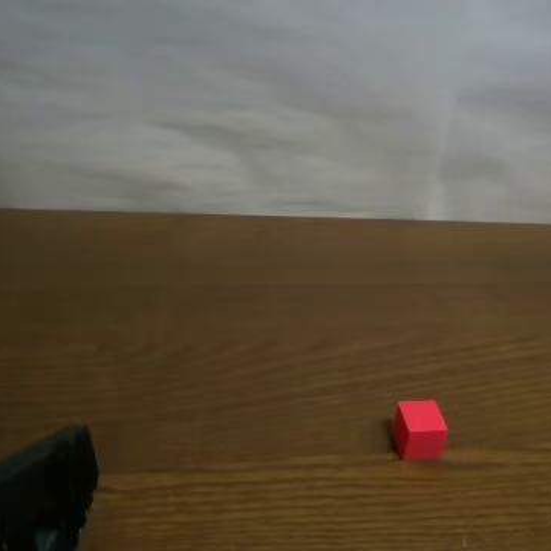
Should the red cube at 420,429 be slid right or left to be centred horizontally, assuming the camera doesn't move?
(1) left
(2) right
1
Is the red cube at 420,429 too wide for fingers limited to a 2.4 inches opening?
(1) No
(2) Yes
1
